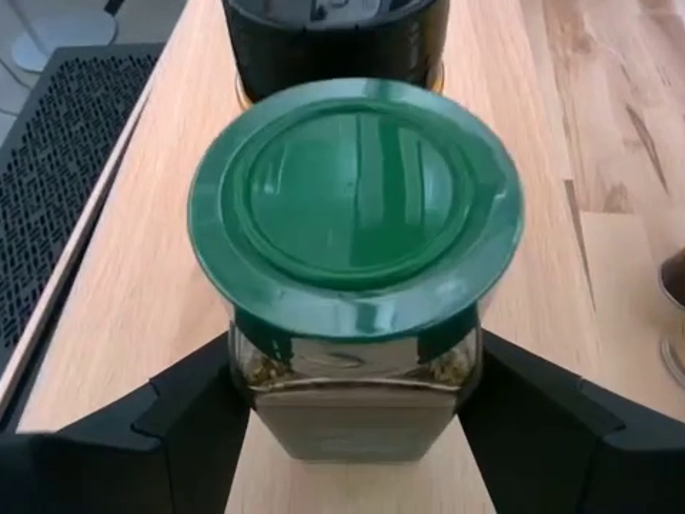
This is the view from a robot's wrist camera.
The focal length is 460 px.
> closest to cam between pixel (x=106, y=194) and the green-lidded spice jar @ (x=353, y=187)?
the green-lidded spice jar @ (x=353, y=187)
> Checking: how far is the green-lidded spice jar @ (x=353, y=187) from pixel (x=650, y=381)? A rough figure will do.
12 inches
> If I'm looking through this camera, how far away is pixel (x=113, y=290)? A rough figure will do.
7 inches
> Depth estimate for pixel (x=151, y=367), please. A rough figure will do.
6 inches
> Which is further off, pixel (x=650, y=381) or pixel (x=381, y=360)?
pixel (x=650, y=381)
